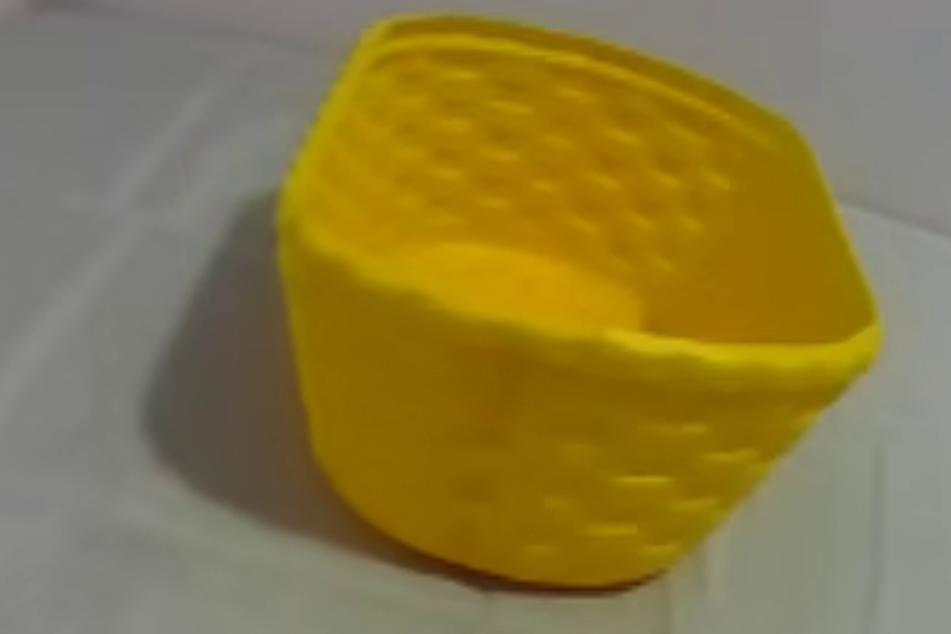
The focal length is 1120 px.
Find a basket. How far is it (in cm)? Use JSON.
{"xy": [525, 154], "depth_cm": 50.9}
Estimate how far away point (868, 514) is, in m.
0.479
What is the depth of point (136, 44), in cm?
67.5
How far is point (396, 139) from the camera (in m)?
0.474
